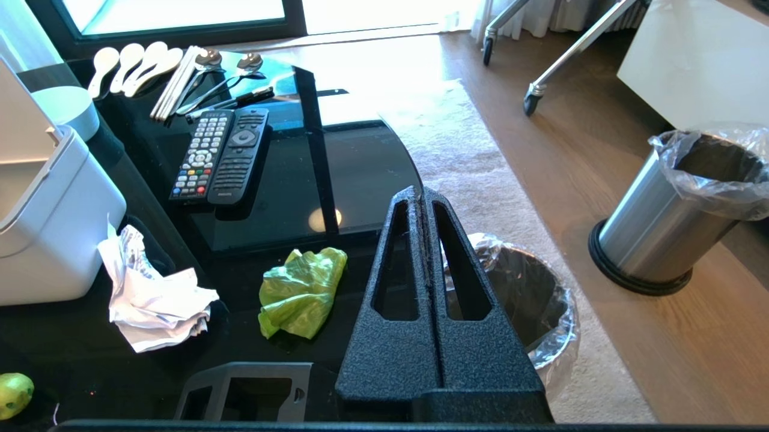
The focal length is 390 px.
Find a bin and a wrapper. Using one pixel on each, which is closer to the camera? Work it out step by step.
Bin: at (698, 191), depth ≈ 66.3 cm
Wrapper: at (537, 302), depth ≈ 60.3 cm
Depths: 60.3 < 66.3
Answer: wrapper
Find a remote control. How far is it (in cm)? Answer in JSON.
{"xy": [249, 122], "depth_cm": 57.9}
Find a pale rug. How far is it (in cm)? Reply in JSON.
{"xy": [431, 114], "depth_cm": 137.0}
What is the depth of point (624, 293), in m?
0.910
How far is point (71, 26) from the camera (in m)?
1.550
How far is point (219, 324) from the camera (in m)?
0.386
